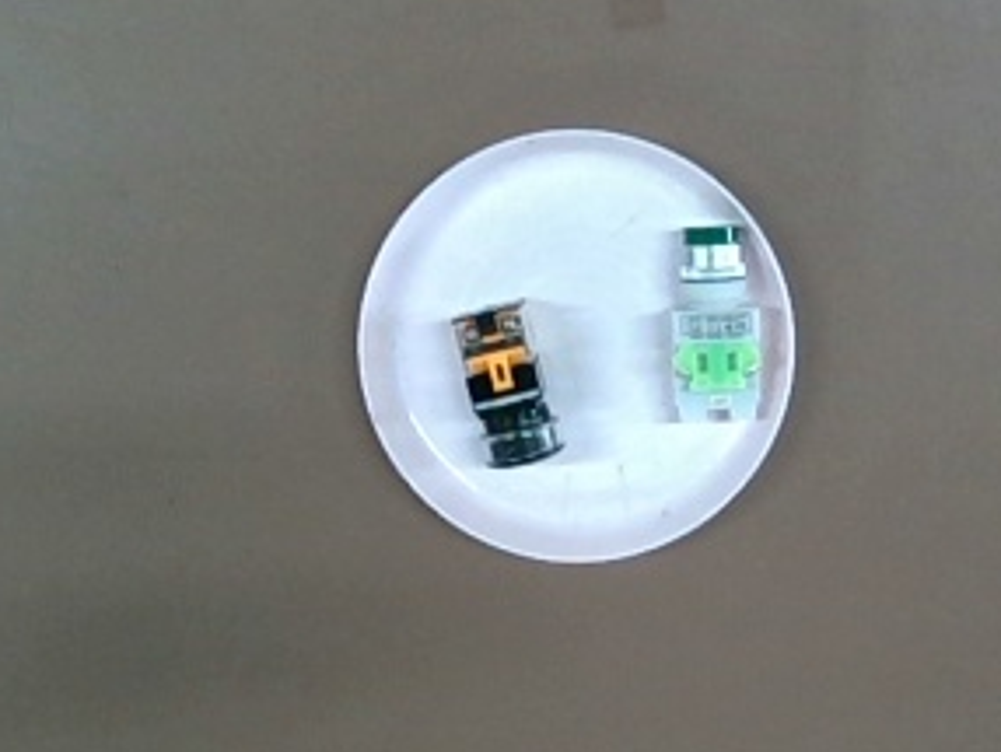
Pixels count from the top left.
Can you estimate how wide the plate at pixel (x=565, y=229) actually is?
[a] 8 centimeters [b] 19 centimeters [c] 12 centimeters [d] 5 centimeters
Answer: b
